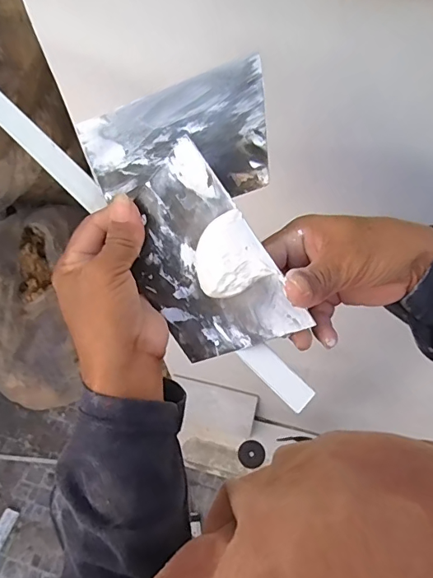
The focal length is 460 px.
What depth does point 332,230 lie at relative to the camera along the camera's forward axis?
0.321 m

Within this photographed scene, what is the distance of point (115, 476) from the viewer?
0.303m

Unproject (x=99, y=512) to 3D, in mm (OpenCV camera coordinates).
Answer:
(-77, 148, 305)

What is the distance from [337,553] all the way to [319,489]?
0.072 m

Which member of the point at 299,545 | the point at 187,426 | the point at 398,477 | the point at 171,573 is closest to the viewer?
the point at 299,545

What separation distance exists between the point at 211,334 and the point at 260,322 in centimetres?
3.9

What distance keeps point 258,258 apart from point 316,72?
0.846 ft

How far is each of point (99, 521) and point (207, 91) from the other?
0.986 feet

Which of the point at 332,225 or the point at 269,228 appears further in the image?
the point at 269,228

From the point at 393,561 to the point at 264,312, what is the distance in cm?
16.1

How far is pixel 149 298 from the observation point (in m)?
0.348

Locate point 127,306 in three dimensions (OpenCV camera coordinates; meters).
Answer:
(-0.057, 0.011, 0.296)

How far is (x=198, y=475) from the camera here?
189.4cm

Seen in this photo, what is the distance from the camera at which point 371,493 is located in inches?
11.67

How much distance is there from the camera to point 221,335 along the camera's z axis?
337 millimetres

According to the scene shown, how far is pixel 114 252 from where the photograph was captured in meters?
0.302

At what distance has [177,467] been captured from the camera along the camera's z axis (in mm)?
349

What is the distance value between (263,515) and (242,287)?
14.1 centimetres

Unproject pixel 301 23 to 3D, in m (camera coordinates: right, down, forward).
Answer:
(0.079, -0.245, 0.427)

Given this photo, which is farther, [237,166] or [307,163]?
[307,163]

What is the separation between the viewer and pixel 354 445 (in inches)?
15.18

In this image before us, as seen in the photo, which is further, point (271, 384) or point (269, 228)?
point (269, 228)

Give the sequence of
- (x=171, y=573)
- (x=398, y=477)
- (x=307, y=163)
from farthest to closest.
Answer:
(x=307, y=163), (x=398, y=477), (x=171, y=573)
